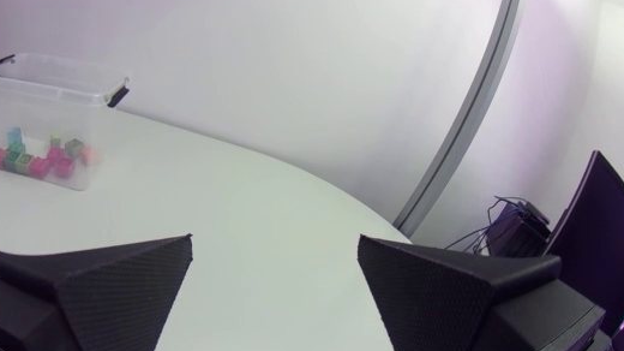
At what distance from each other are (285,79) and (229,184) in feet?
1.10

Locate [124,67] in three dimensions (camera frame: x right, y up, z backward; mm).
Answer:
(-515, 304, -586)

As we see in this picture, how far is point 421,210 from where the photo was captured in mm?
707

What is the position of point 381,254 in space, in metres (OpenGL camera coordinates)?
(0.025, -0.027, -0.091)

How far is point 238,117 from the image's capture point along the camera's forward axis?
0.74m

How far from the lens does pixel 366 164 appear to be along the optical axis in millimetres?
894

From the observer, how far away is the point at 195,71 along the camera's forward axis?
64.7 cm

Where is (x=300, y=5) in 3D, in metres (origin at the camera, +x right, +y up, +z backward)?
(-0.018, 0.447, -0.620)

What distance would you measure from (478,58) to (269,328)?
39.85 inches

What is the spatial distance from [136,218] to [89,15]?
0.64 metres

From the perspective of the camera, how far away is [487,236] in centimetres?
90.2

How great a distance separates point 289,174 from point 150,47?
1.730 feet

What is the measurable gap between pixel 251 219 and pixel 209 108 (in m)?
0.38

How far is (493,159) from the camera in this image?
1001 millimetres

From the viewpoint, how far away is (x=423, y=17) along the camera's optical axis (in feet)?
2.26

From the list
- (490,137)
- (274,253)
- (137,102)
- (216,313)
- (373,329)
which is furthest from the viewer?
(490,137)

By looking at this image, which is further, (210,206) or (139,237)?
(210,206)

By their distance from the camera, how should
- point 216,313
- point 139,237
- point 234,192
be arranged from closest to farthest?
point 216,313 < point 139,237 < point 234,192

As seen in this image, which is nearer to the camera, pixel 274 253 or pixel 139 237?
pixel 139 237

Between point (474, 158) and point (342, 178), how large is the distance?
574 mm

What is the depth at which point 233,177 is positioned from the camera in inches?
23.48

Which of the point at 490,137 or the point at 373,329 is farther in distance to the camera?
the point at 490,137

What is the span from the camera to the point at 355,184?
0.92 meters
